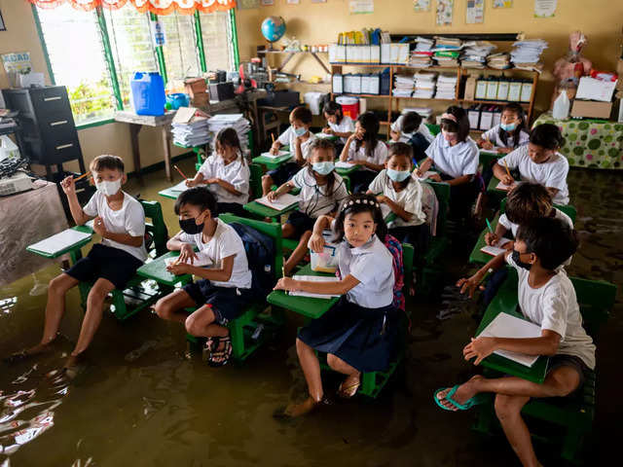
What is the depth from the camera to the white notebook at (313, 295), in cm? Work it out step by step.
Edge pixels: (288, 293), (339, 296)
Actual span parallel to the image plane: about 24.7 cm
Span in the image = sqrt((339 - 288)^2 + (296 - 293)^2) = 51 px
Focal length: about 470 px
Distance from the camera = focal length * actual span / span in the image = 470 * 24.7 / 51 = 227.6 cm
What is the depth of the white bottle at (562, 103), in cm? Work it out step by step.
Edge pixels: (563, 89), (559, 120)
Actual span parallel to the image plane: about 36.2 cm
Span in the image = sqrt((563 - 559)^2 + (120 - 89)^2) = 31 px
Distance from the camera = focal length * actual span / span in the image = 470 * 36.2 / 31 = 548.8 cm
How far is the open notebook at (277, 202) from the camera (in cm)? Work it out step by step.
Edge pixels: (254, 201), (299, 196)
Actual span parallel to the image plane: about 31.1 cm
Span in the image = sqrt((299 - 254)^2 + (201 - 196)^2) = 45 px
Distance from the camera = focal length * actual span / span in the image = 470 * 31.1 / 45 = 324.8 cm
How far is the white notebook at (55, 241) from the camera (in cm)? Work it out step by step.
Edge pixels: (34, 254), (87, 232)
Actual span parallel to the image plane: about 34.3 cm
Span in the image = sqrt((87 - 34)^2 + (254 - 232)^2) = 57 px
Distance from the camera = focal length * actual span / span in the image = 470 * 34.3 / 57 = 282.8 cm
